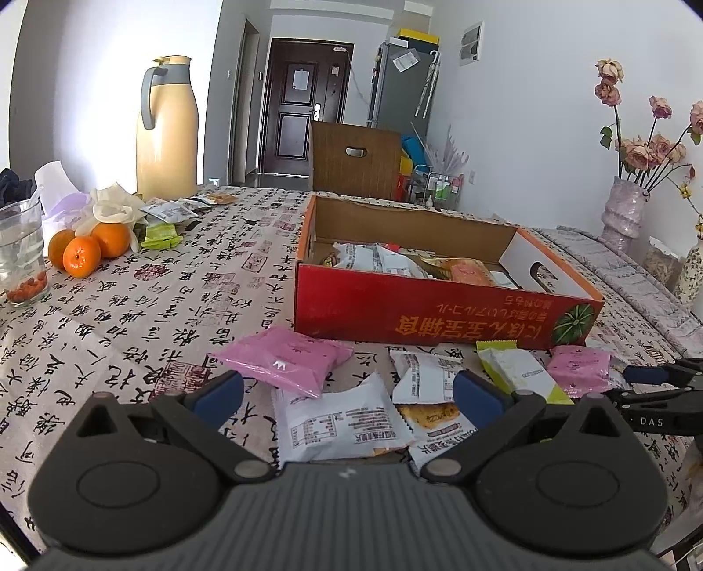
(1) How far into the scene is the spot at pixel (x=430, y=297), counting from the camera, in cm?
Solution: It's about 26.2 cm away.
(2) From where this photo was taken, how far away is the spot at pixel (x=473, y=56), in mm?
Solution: Maybe 1782 mm.
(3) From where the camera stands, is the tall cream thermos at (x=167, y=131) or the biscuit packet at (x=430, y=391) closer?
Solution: That's the biscuit packet.
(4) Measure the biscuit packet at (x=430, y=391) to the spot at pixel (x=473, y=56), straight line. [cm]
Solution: Roughly 250.1 cm.
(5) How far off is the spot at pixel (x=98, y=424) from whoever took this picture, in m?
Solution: The camera is 0.067 m from the spot at pixel (x=98, y=424).
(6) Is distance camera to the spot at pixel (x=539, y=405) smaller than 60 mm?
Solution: No.
